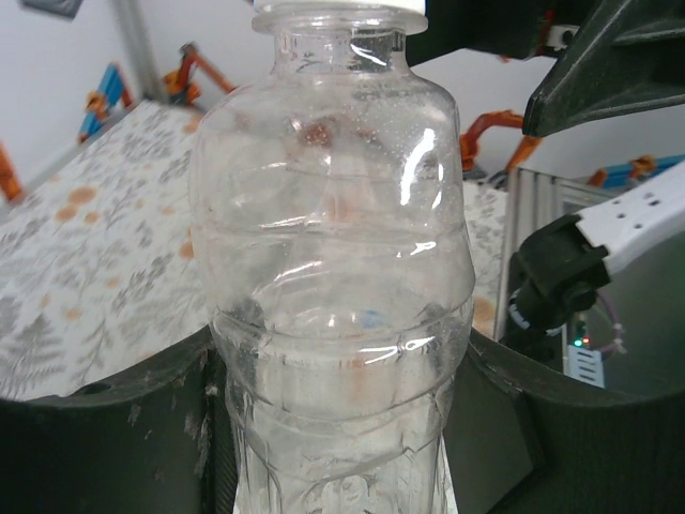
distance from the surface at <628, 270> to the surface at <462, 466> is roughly 64.4 centimeters
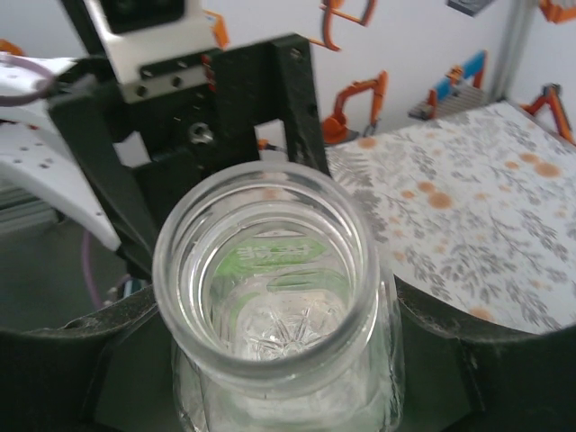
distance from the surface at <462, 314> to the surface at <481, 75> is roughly 89.7 centimeters
